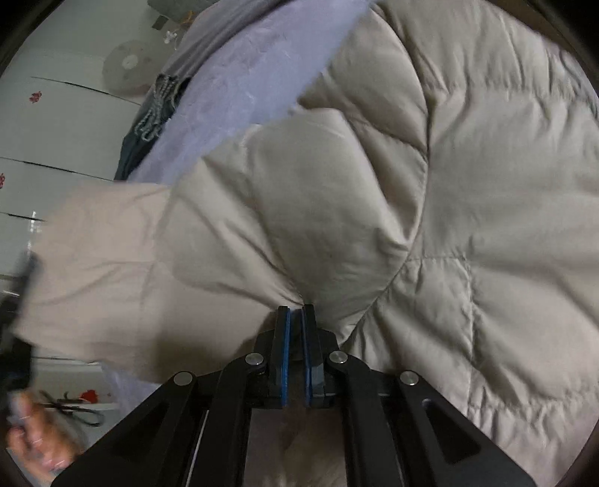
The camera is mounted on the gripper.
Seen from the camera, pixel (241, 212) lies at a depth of 11.4 centimeters.
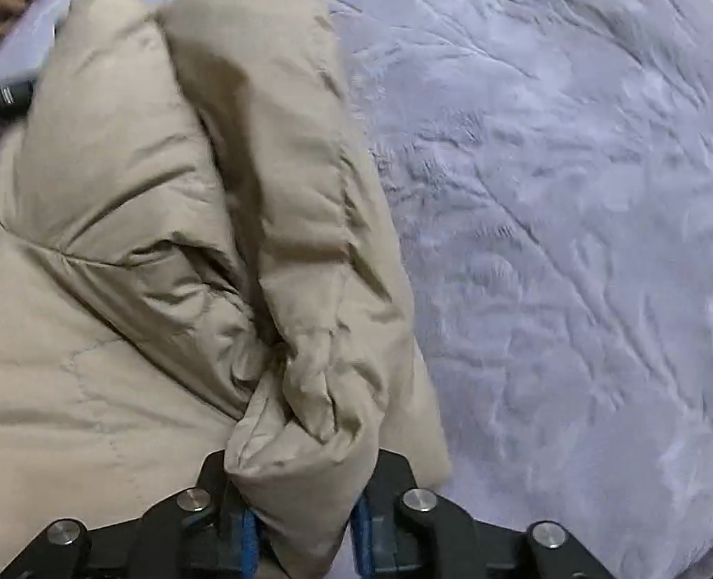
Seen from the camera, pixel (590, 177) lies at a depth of 14.5 centimeters.
